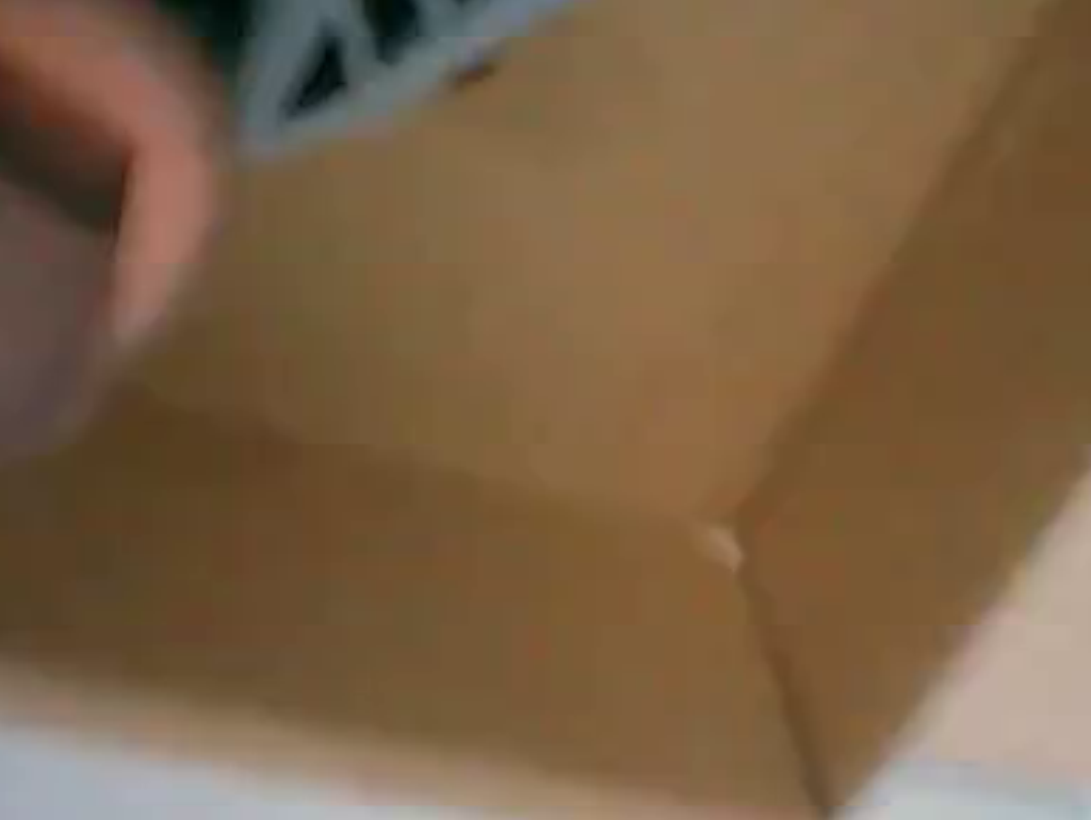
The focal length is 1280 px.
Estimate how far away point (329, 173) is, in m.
0.132
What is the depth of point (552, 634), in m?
0.140
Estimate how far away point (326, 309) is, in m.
0.142
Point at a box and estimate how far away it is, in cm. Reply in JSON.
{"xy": [609, 419], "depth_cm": 15.7}
